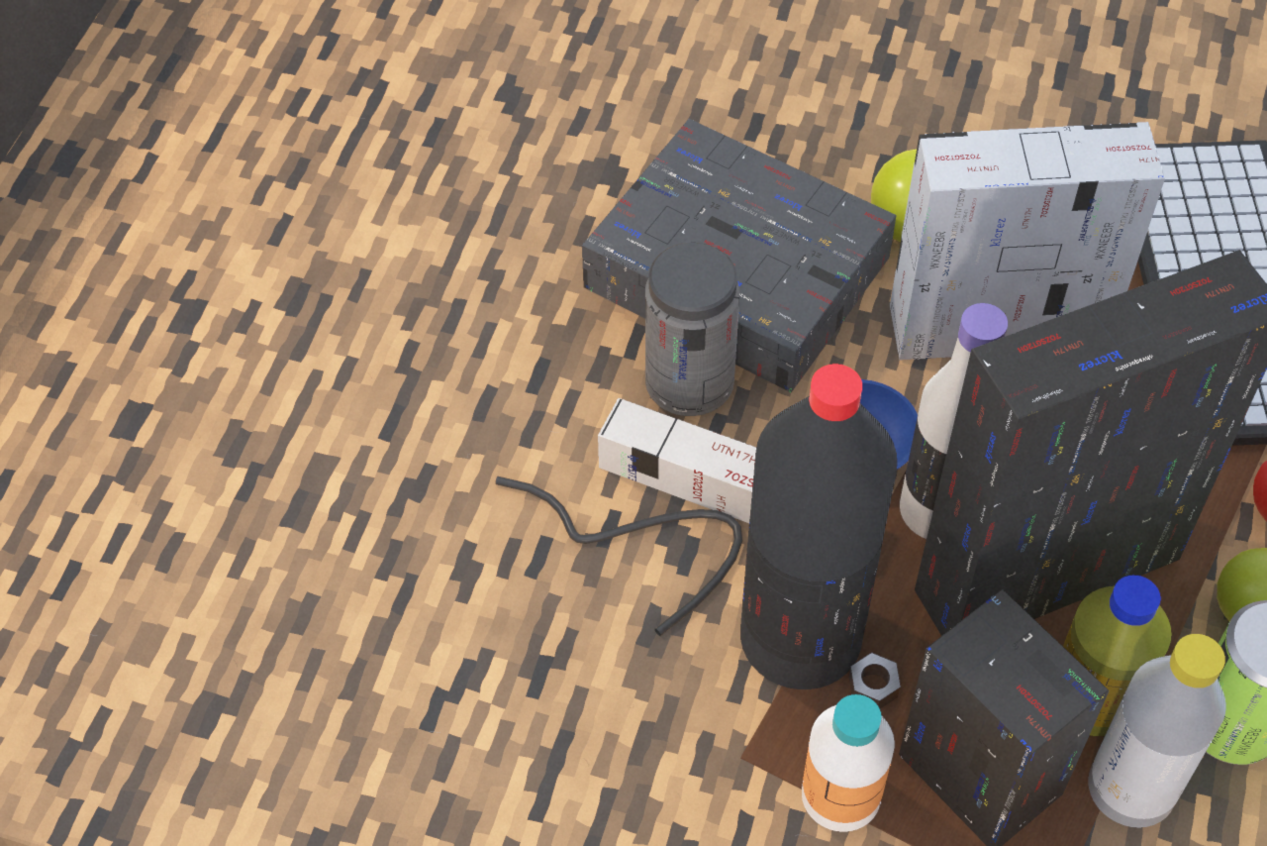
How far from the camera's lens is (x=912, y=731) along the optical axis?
1.29 meters

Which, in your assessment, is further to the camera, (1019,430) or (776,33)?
(776,33)

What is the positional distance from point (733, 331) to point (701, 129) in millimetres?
237

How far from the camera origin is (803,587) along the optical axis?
4.069ft

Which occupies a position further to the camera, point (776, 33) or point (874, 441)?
point (776, 33)

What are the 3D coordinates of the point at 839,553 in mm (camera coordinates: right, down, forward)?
(129, 82, 1203)

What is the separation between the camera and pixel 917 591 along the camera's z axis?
139.9 cm

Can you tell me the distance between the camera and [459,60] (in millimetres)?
1710

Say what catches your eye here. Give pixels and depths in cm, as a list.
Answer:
- jar (691, 329): 139.5 cm

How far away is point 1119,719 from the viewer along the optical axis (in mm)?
1232

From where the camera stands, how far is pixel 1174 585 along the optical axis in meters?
1.41

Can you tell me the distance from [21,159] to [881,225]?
2.412ft

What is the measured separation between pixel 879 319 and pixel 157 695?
0.63 m

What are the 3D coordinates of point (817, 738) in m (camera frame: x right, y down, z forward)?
(0.118, 0.203, 1.239)

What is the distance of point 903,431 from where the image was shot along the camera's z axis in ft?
4.82

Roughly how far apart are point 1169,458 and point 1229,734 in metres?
0.20

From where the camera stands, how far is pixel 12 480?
146.3 centimetres

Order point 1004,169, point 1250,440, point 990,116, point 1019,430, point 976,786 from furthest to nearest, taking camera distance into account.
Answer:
point 990,116 → point 1250,440 → point 1004,169 → point 976,786 → point 1019,430
